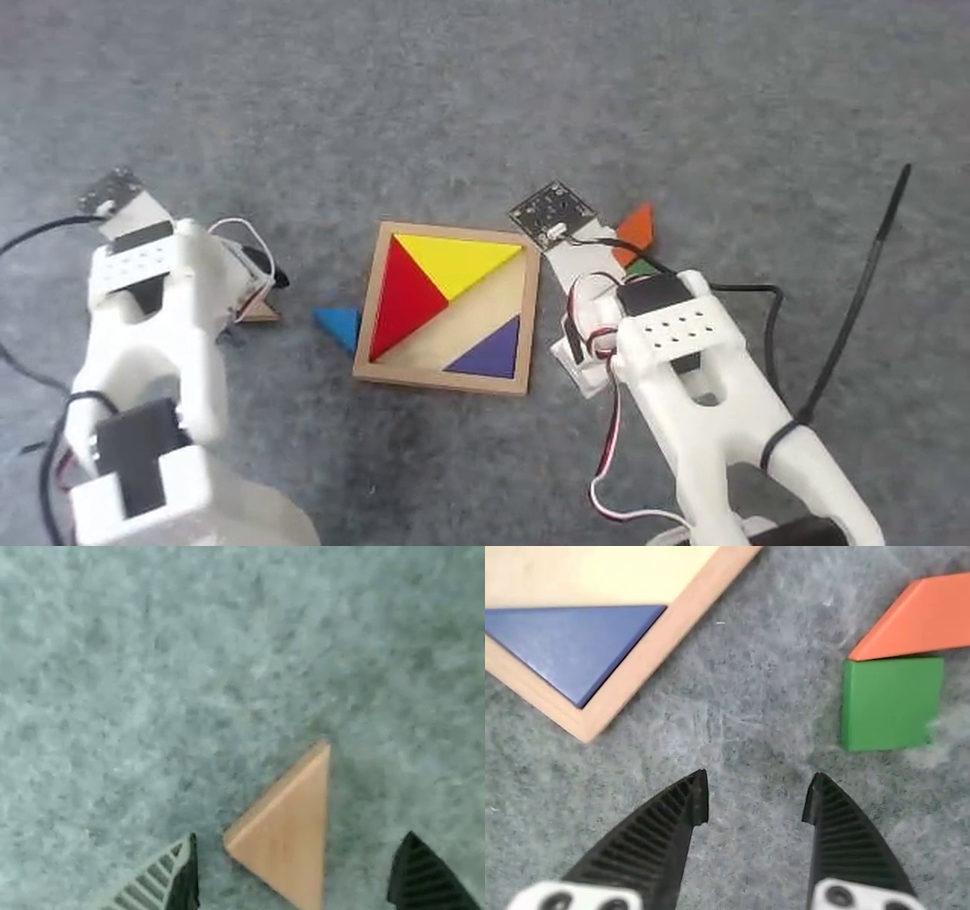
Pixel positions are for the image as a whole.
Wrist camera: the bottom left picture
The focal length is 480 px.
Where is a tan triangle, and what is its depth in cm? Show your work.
Position in the image: (286, 832)
Endpoints: (229, 826), (326, 831)
Size in pixels = sqrt((326 - 229)^2 + (831 - 826)^2) = 97 px
True size: about 2.4 cm
Depth = focal length * true size / size in pixels = 480 * 2.4 / 97 = 11.9 cm
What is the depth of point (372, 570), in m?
0.103
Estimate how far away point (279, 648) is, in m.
0.106
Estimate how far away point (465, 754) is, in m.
0.120
